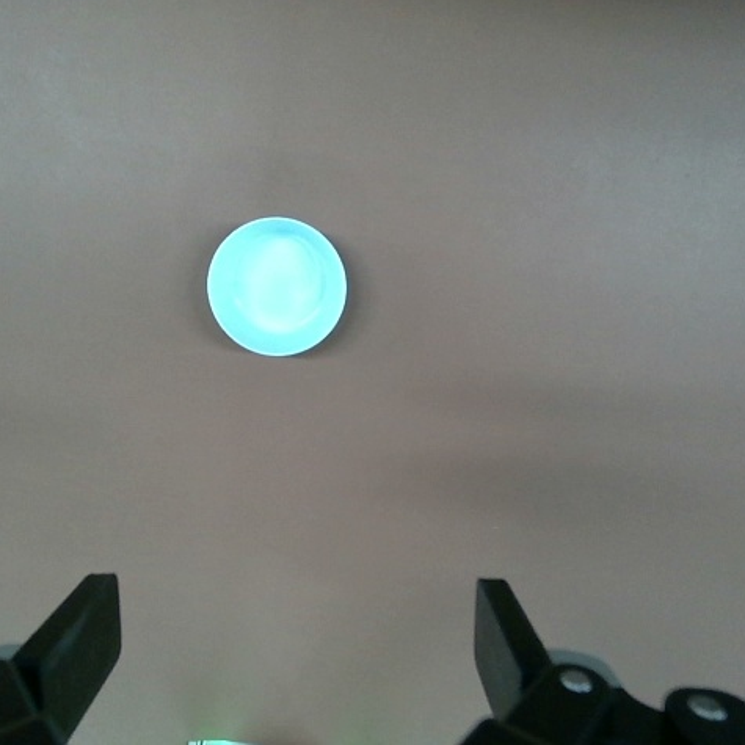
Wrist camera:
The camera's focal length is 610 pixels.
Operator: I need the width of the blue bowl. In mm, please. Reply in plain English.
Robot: The true width of the blue bowl is 126 millimetres.
